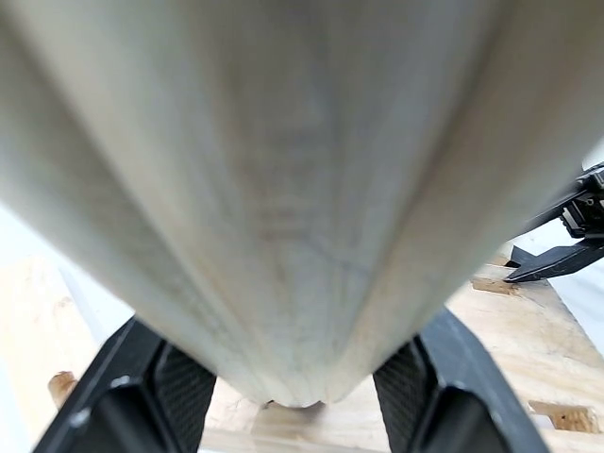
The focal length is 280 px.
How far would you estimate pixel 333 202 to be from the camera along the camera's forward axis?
4.2 centimetres

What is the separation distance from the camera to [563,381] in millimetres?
147

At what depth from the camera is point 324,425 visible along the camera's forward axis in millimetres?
104

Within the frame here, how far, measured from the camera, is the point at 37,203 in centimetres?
4.1

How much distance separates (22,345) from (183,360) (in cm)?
13.8

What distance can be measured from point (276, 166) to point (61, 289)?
0.609 feet

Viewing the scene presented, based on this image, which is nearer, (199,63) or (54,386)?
(199,63)

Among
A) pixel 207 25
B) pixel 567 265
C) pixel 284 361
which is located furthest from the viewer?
pixel 567 265

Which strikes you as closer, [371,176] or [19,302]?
[371,176]

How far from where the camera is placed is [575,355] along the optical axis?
0.160 m

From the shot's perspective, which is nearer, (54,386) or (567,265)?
(54,386)

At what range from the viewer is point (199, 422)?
70 millimetres

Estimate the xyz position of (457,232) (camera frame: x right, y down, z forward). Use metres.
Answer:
(0.025, -0.001, 0.045)

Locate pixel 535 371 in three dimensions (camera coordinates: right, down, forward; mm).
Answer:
(123, 68, 149)

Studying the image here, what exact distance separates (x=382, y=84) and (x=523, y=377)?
6.94 inches

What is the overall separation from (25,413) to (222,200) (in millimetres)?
165

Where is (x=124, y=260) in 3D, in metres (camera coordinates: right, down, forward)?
(-0.029, 0.003, 0.048)

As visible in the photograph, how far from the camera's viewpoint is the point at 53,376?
0.132 metres

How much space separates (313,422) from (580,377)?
151mm

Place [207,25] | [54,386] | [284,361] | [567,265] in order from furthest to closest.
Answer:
[567,265] → [54,386] → [284,361] → [207,25]

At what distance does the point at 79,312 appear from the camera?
6.07 inches

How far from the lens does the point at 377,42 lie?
31 mm
